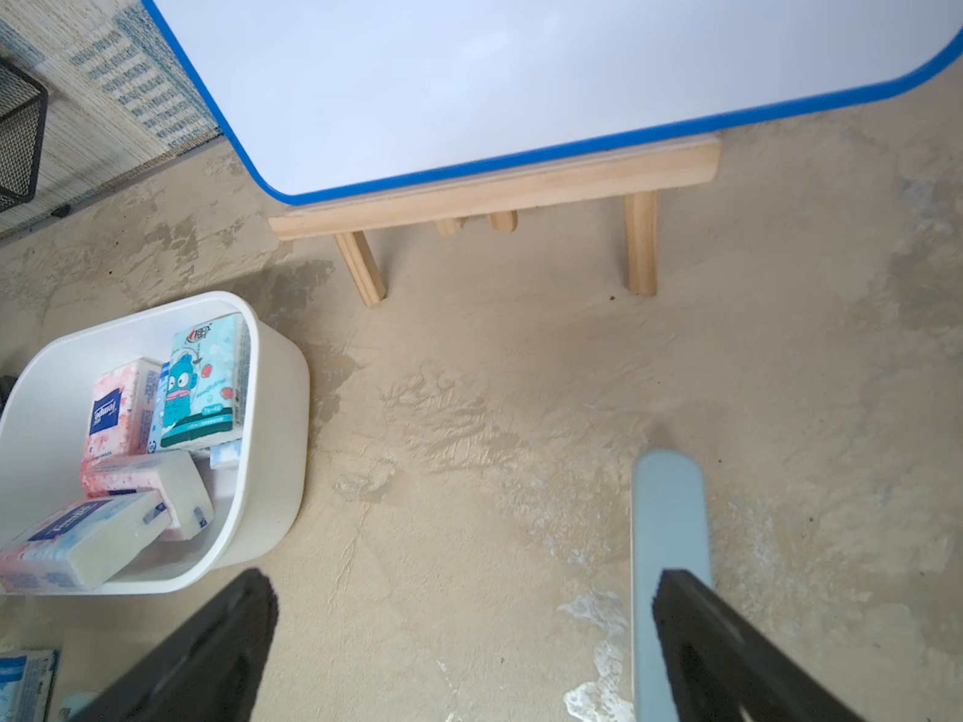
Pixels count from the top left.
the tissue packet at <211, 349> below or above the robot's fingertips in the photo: Above
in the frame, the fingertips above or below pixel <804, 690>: Above
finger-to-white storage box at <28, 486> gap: 38.8 centimetres
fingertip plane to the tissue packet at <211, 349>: 17.5 centimetres
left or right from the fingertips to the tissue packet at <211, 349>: Left
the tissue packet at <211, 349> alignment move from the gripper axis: 16.4 centimetres to the left and 2.3 centimetres down
